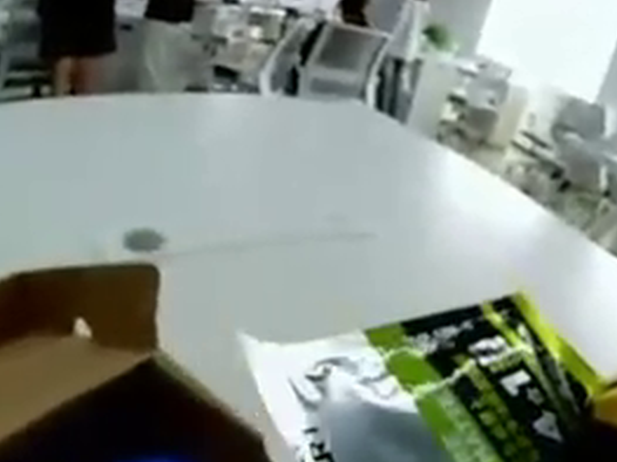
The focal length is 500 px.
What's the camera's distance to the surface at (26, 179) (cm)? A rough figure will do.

53cm

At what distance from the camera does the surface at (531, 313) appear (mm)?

205mm

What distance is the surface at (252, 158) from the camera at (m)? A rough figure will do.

0.70m

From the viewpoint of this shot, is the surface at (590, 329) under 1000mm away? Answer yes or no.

yes

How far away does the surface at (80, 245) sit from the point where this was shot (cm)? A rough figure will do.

42cm

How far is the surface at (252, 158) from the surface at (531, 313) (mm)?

545mm

